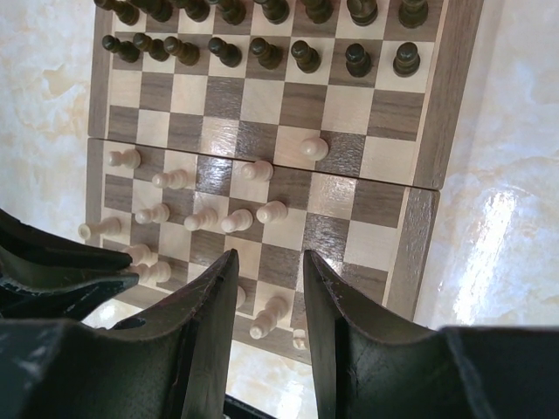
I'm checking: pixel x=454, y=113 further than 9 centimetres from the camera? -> Yep
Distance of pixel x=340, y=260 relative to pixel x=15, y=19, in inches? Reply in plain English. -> In the real scene, pixel x=15, y=19 and pixel x=340, y=260 are separated by 15.8 inches, point to point.
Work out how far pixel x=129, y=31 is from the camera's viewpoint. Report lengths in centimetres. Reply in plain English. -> The distance between the lens and pixel x=129, y=31 is 27.3 centimetres.
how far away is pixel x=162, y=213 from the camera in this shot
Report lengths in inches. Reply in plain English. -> Pixel x=162, y=213 appears at a camera distance of 10.7 inches.
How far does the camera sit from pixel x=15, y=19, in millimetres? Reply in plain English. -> Pixel x=15, y=19 sits 346 millimetres from the camera.
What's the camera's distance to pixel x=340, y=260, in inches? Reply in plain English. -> The z-distance from the camera to pixel x=340, y=260 is 9.4 inches.
